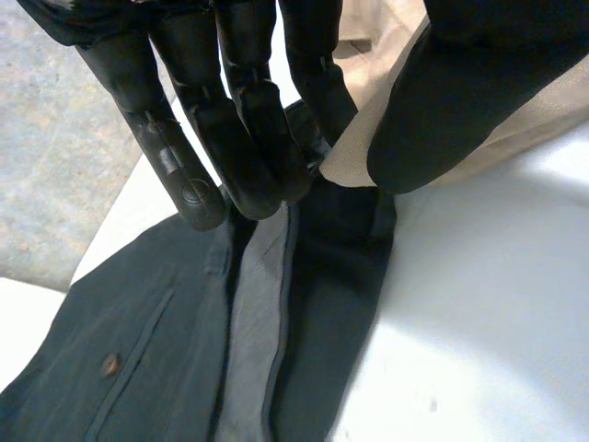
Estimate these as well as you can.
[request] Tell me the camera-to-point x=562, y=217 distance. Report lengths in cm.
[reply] approximately 12 cm
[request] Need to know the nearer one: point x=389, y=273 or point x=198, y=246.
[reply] point x=389, y=273
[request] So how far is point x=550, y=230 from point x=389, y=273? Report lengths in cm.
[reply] approximately 6 cm
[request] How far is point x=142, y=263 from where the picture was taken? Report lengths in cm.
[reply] approximately 30 cm
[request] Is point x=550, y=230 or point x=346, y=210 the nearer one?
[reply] point x=550, y=230
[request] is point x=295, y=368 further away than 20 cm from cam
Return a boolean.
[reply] false
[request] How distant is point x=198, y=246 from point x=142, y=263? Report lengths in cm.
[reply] approximately 8 cm
